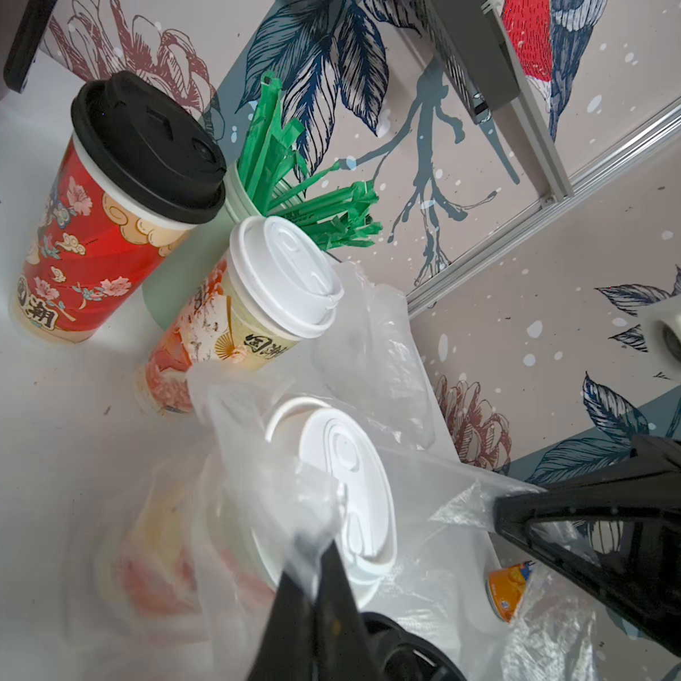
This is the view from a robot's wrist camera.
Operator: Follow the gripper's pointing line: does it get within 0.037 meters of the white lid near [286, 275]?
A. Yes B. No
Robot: A.
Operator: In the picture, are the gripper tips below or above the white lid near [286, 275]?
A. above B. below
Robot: B.
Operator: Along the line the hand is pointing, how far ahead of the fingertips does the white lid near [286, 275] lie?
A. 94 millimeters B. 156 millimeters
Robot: B.
